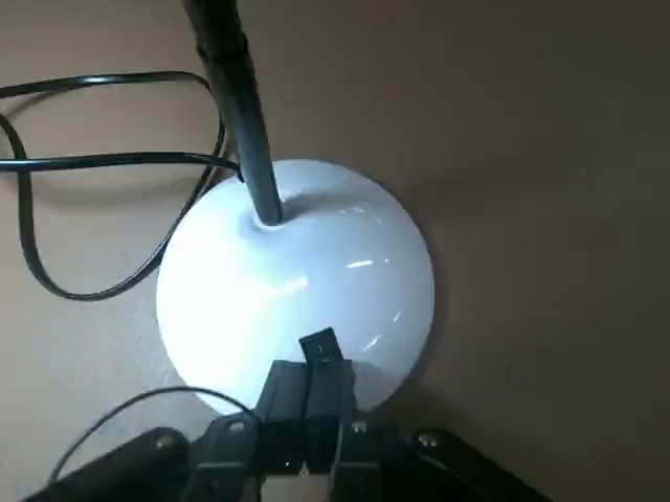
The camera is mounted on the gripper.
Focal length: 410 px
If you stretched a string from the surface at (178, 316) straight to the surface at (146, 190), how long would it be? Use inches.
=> 3.0 in
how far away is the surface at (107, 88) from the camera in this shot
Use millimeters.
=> 240 mm
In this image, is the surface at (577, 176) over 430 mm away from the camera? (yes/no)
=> no
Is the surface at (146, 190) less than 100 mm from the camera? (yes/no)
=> no
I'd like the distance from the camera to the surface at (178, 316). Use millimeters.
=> 197 mm
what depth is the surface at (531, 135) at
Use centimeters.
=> 24.2 cm
